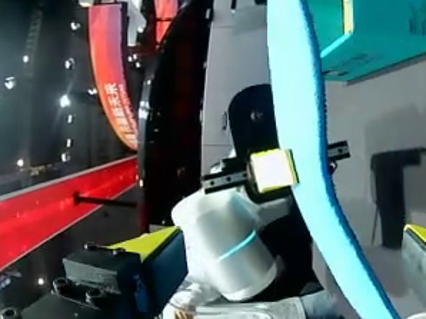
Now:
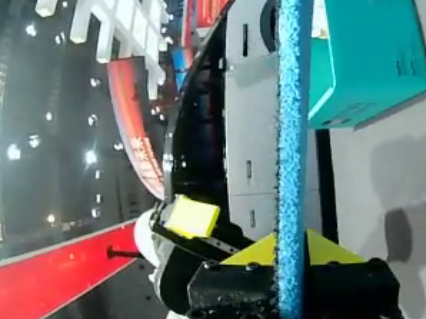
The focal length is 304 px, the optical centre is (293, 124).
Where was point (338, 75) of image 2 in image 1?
[356, 22]
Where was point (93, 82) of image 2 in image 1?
[74, 25]
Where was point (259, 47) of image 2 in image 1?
[248, 1]
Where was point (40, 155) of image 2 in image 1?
[15, 97]
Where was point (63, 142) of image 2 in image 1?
[38, 85]
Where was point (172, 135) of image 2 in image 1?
[150, 82]
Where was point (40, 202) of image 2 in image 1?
[11, 146]
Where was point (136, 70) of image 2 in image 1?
[117, 16]
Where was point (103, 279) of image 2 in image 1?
[68, 225]
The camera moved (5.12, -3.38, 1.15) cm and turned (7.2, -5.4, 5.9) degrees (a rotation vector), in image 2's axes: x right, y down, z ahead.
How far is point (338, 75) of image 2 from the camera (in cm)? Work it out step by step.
Match in image 1: (356, 22)
Lens distortion: too large to triangulate
Estimated depth ≈ 35.9 cm
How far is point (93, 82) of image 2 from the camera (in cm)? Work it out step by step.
Match in image 1: (74, 25)
Lens distortion: too large to triangulate
Estimated depth ≈ 553.5 cm
